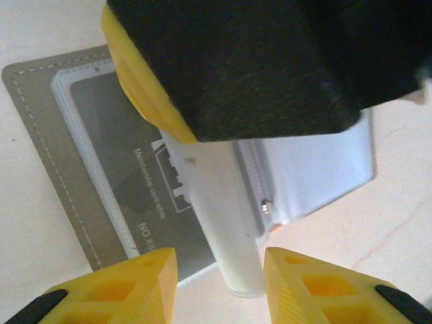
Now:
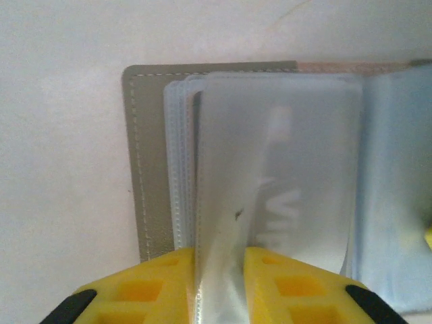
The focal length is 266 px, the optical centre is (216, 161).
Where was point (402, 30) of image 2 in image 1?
out of view
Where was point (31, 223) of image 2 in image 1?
out of view
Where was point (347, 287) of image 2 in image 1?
on the gripper
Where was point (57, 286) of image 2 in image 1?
out of view
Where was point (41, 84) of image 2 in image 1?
out of view
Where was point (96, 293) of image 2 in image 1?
on the gripper
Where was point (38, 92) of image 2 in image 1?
out of view
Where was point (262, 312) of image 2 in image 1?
on the gripper
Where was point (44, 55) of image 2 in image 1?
out of view
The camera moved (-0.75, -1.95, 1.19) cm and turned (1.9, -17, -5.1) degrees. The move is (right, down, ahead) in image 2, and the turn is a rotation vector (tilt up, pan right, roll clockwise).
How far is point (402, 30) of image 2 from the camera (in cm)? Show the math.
Match in image 1: out of view, so can't triangulate
Estimated depth ≈ 9.7 cm
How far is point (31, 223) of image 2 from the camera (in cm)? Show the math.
Match in image 1: out of view, so can't triangulate
Estimated depth ≈ 9.8 cm
